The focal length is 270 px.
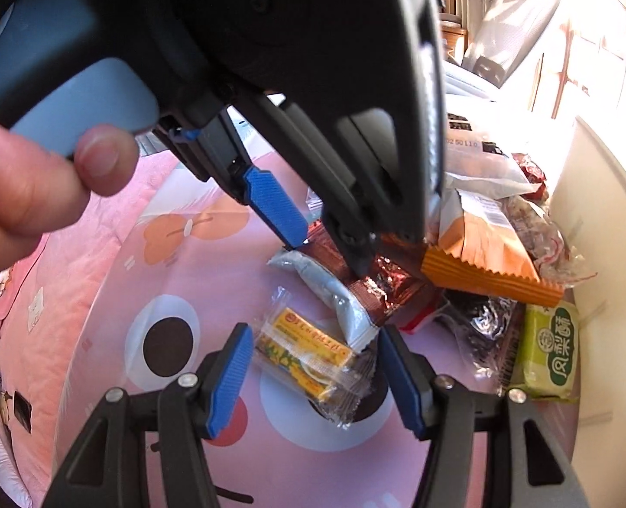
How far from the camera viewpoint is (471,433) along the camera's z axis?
0.158ft

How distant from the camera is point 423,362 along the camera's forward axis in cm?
8.5

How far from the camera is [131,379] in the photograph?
0.133 metres

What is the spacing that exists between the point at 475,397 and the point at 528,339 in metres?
0.062

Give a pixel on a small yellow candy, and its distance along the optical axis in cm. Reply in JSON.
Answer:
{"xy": [310, 358], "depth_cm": 11.0}

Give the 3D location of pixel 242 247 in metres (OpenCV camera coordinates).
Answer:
(-0.050, -0.005, 0.182)

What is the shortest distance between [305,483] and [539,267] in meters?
0.162

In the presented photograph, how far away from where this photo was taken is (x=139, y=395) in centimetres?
6.7

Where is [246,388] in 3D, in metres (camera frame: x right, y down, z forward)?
(-0.035, 0.071, 0.124)

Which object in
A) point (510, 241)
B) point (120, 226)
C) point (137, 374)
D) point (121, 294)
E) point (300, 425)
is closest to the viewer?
point (510, 241)

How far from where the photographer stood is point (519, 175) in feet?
0.411

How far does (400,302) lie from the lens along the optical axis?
12.3 cm

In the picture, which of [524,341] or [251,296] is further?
[251,296]

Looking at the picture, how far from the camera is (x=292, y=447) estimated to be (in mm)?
102

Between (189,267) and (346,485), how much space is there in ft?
0.562

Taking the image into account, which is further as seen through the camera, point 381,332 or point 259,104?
point 381,332

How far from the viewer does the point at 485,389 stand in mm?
100

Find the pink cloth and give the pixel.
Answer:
(61,294)

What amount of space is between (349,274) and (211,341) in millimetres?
90
